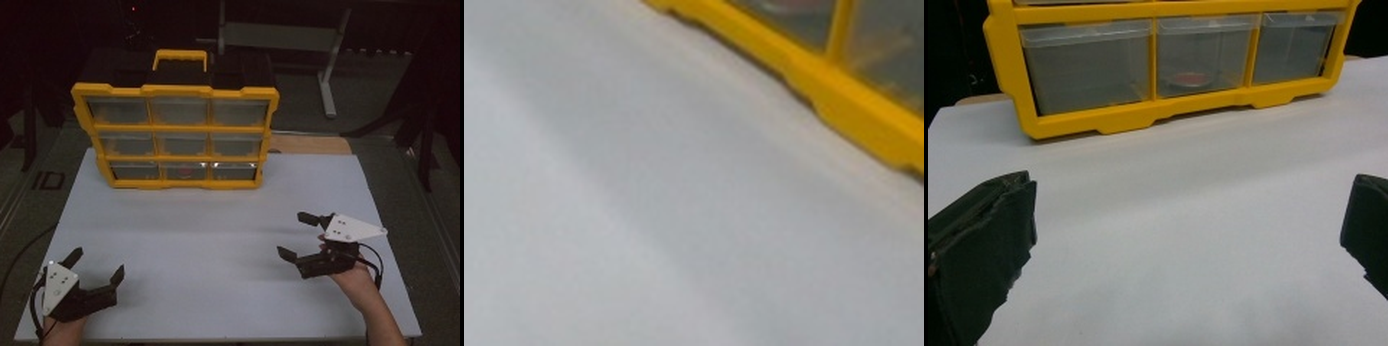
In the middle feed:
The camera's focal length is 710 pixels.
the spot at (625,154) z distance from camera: 34.7 cm
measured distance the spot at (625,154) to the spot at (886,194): 12.5 cm
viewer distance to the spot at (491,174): 32.7 cm
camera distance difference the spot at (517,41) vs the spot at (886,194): 8.5 cm
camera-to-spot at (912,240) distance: 31.6 cm
